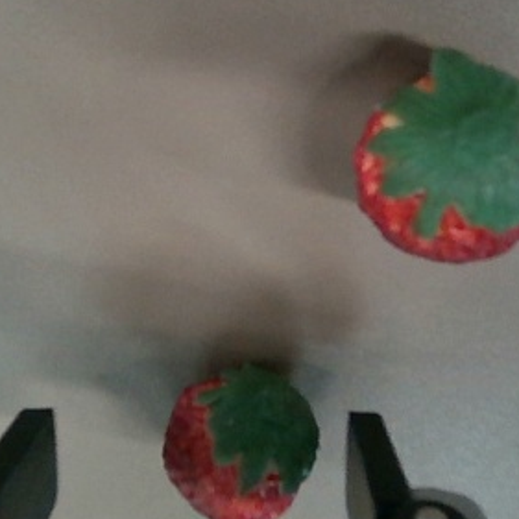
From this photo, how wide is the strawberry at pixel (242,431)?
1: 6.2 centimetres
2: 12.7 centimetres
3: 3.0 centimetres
3
